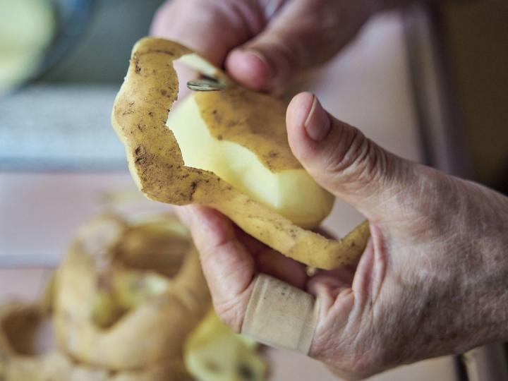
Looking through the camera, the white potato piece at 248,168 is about 16.0 inches away.
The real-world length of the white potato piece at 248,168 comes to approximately 3.1 inches.
